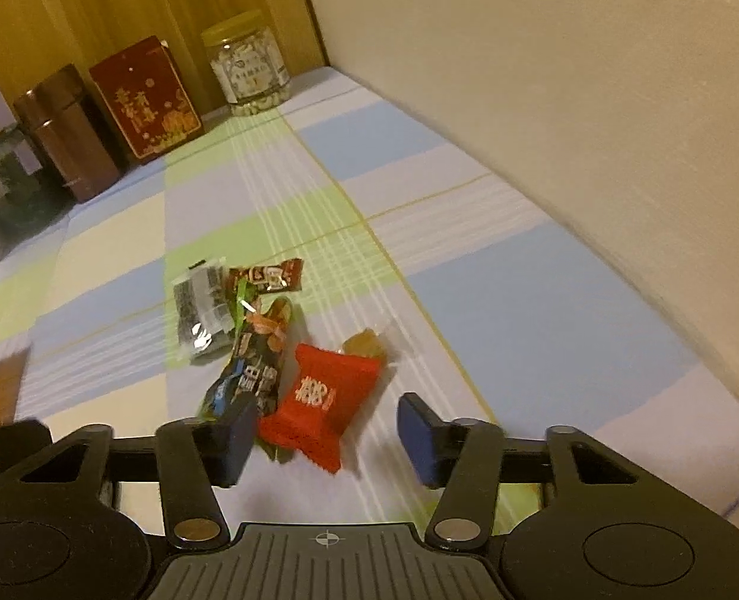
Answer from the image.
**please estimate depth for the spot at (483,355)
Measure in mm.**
243 millimetres

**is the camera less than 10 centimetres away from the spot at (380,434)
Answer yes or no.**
No

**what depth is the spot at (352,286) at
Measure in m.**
0.303 metres

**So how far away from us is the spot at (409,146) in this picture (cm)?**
41.6 centimetres

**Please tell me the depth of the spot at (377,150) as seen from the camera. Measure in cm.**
42.4 centimetres

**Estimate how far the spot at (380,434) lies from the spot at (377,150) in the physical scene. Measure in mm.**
295 millimetres

